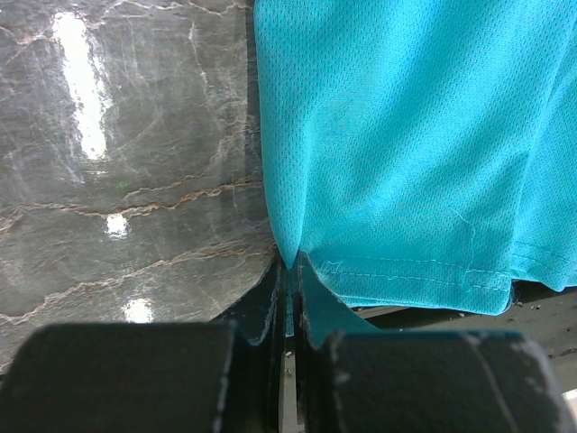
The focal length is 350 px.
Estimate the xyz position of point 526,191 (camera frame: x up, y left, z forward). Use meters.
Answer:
(0.012, -0.108, 0.162)

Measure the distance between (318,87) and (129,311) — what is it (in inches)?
4.41

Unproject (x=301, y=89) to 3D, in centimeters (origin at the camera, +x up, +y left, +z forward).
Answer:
(4.1, -0.3, 11.2)

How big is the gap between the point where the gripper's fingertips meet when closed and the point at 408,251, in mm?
52

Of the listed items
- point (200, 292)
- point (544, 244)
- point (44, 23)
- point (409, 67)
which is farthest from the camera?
point (544, 244)

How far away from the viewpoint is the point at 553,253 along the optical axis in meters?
0.18

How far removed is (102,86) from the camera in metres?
0.10

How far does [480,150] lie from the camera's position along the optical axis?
0.456 ft

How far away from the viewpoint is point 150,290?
0.14 meters

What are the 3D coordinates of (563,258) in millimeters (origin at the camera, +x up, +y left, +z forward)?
(-21, -138, 177)

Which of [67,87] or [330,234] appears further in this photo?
[330,234]

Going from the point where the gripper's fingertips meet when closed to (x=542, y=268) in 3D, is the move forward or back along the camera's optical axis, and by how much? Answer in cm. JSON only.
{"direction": "forward", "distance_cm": 3.0}

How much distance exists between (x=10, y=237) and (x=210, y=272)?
0.224 feet

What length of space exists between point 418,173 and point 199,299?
103mm

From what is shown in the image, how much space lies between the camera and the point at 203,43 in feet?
0.35

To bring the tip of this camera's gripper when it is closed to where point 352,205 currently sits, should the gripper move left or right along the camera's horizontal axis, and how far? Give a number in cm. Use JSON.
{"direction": "right", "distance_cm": 2.5}

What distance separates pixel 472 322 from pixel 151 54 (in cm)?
22.0

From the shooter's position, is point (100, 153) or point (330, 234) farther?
point (330, 234)

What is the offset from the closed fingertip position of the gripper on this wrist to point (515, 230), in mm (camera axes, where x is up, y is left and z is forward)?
(13, -98, 3)

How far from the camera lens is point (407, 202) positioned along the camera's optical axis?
0.14 m

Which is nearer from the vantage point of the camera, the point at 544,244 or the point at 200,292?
the point at 200,292

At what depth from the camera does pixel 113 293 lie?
0.444 ft

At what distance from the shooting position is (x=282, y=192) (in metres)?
0.12

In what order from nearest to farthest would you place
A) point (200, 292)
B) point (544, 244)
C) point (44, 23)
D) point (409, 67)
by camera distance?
point (44, 23) < point (409, 67) < point (200, 292) < point (544, 244)

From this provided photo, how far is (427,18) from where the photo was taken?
0.383 feet

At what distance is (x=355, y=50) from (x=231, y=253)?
0.09 meters

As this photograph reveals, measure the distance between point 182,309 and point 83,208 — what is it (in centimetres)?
5.7
